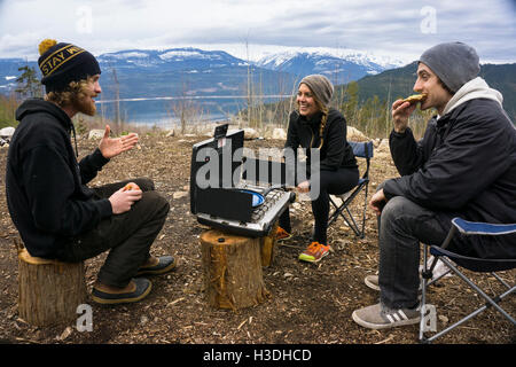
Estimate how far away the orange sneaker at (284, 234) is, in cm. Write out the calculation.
Opposite edges: (275, 235), (291, 235)
Actual size across the line of sight: about 15.9 cm
Size in pixels = 291 - 275 = 16 px
Focal length: about 380 px
Distance from the camera = focal length * actual size / size in pixels = 380 * 15.9 / 16 = 377.6 cm
